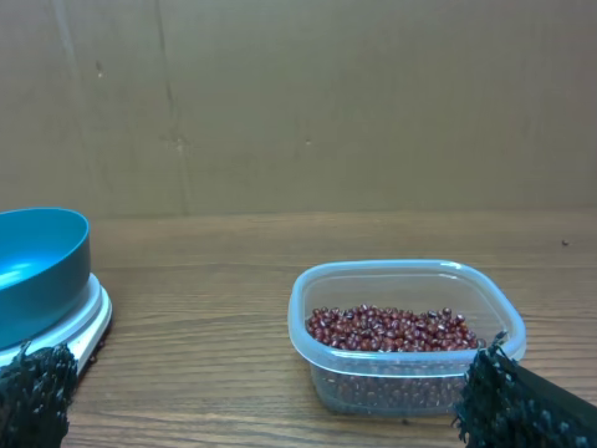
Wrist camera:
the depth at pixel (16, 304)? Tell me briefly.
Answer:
Around 28.7 centimetres.
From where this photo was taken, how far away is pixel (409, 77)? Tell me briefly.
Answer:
55.1 centimetres from the camera.
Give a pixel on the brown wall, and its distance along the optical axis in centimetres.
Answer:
(277, 101), 56.4 centimetres
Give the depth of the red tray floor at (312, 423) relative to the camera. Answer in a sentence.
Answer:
This photo doesn't show any red tray floor.
